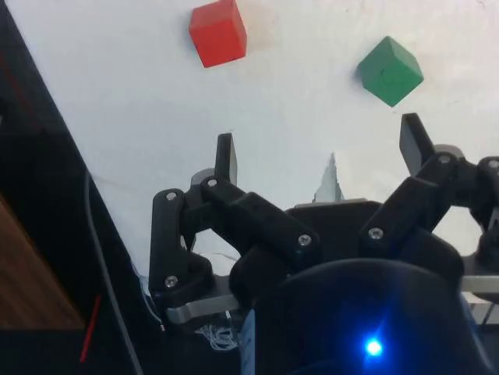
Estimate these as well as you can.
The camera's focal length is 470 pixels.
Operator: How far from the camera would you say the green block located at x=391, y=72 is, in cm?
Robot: 53.2 centimetres
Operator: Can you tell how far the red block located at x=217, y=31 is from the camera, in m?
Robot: 0.505 metres
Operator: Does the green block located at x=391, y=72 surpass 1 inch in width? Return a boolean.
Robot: true
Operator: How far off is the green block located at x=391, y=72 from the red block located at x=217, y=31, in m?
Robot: 0.197 metres
